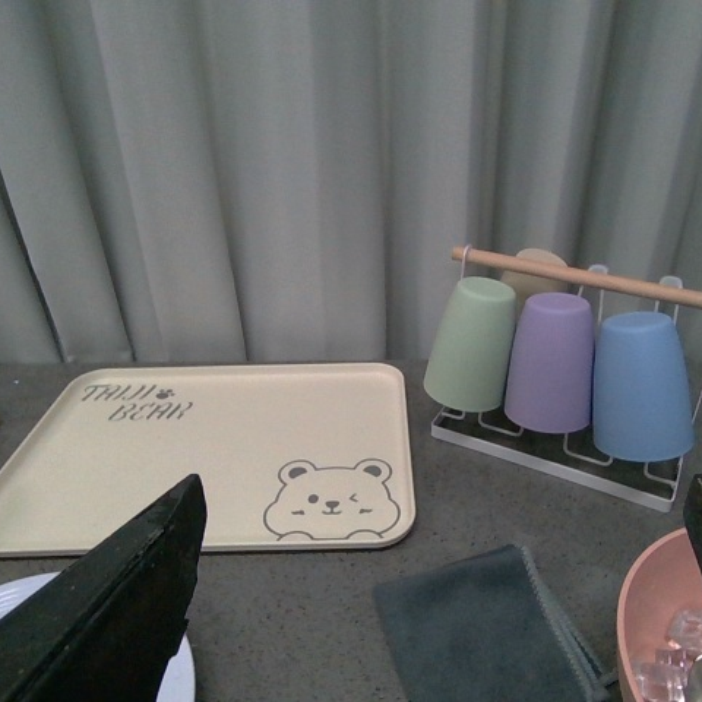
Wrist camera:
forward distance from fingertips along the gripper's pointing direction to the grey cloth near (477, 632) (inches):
6.7
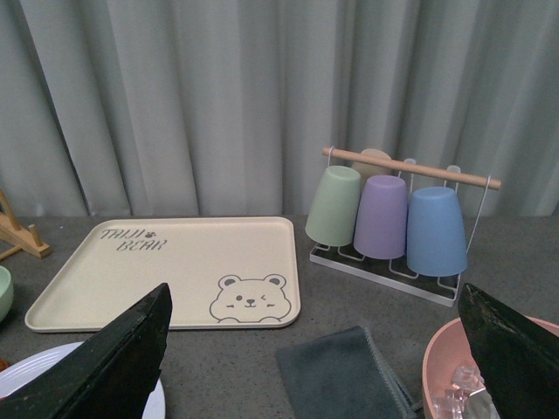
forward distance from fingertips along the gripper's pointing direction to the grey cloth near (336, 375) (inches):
6.8
